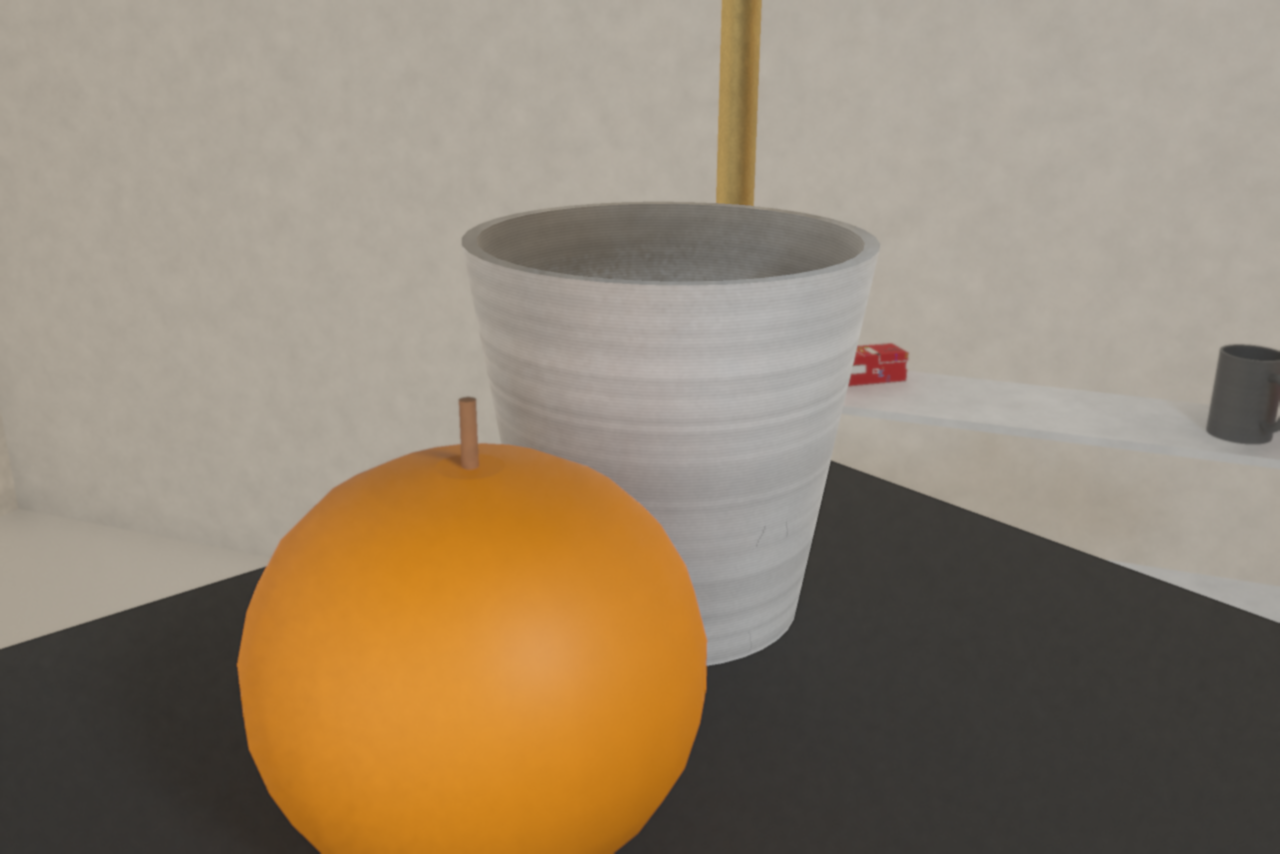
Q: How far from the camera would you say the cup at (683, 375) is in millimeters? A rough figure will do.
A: ~218 mm
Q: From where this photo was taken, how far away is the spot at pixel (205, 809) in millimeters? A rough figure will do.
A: ~207 mm
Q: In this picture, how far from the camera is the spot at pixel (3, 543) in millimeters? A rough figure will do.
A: ~3364 mm
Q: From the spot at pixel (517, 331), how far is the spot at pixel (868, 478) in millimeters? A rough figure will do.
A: ~150 mm
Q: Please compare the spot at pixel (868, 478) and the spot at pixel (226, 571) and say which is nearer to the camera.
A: The spot at pixel (868, 478)
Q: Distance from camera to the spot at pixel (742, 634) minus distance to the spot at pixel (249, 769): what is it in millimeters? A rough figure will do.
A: ~34 mm
